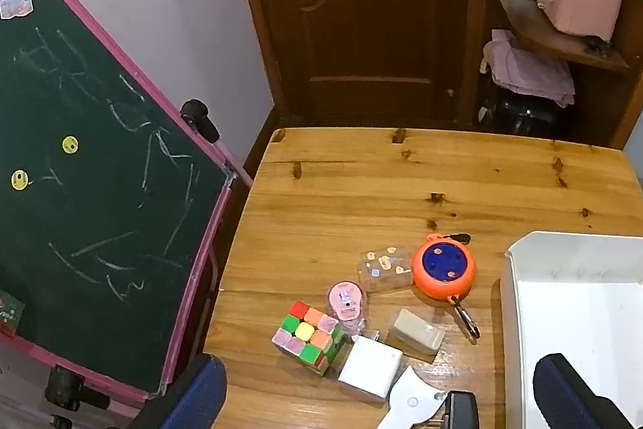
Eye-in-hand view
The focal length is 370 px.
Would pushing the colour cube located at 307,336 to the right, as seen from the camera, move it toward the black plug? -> yes
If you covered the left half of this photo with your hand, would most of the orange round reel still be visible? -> yes
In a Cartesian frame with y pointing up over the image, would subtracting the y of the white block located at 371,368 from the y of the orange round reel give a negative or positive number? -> positive
